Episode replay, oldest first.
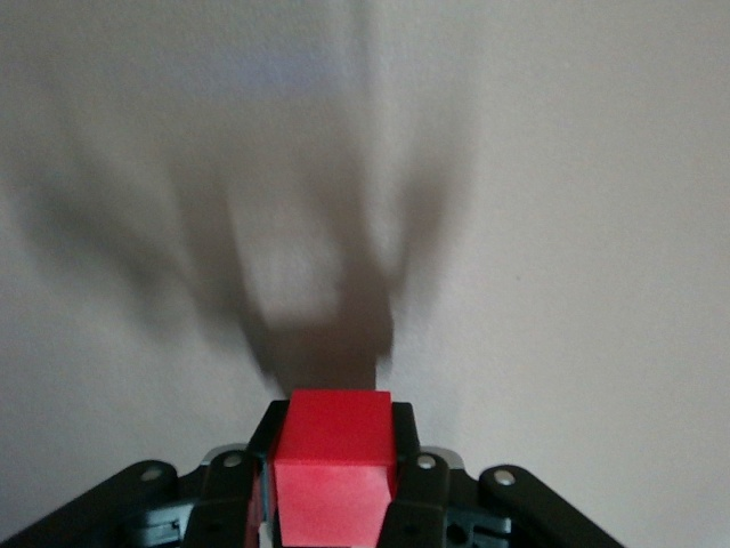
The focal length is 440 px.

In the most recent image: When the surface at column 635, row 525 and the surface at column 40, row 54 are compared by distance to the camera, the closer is the surface at column 40, row 54.
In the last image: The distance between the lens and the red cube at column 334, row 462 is 4.9 inches.
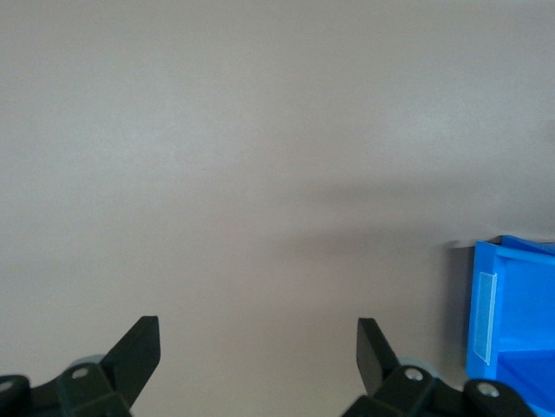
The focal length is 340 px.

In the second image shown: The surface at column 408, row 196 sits 22.3 inches from the camera.
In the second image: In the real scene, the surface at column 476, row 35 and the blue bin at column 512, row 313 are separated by 18.9 inches, point to point.
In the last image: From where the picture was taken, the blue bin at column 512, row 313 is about 23.4 inches away.
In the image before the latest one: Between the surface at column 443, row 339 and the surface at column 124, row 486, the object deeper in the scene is the surface at column 443, row 339.
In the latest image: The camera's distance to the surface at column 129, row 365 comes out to 4.8 inches.
